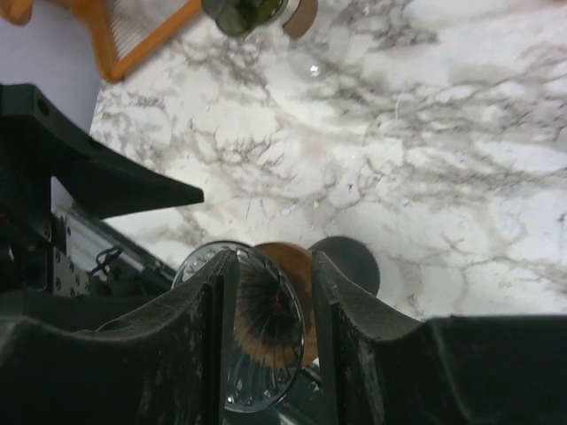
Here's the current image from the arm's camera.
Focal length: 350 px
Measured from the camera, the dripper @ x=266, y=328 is 0.253 metres away.
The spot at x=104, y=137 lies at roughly 0.618 metres from the camera.
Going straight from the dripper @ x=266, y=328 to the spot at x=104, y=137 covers 0.527 metres.
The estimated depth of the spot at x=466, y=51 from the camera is 0.332 metres.
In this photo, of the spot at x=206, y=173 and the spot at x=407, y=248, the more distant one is the spot at x=206, y=173.
